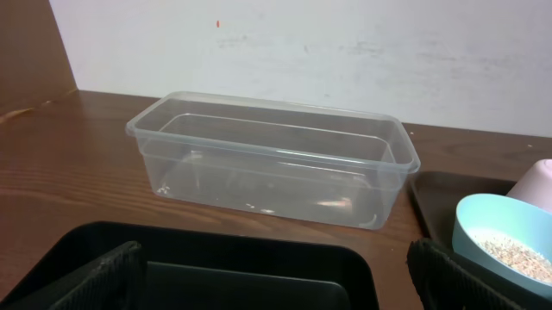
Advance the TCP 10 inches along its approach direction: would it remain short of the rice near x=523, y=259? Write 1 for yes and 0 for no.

0

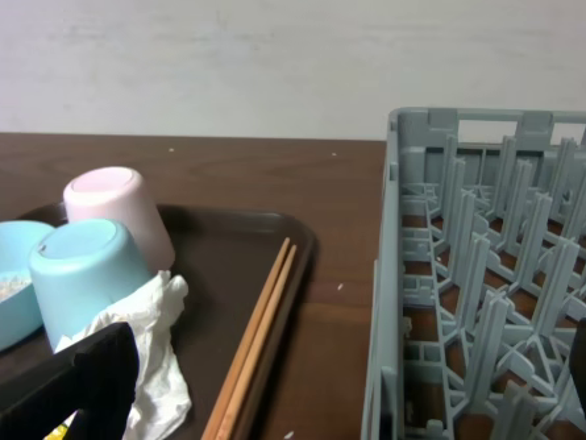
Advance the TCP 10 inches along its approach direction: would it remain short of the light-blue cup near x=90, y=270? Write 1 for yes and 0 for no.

0

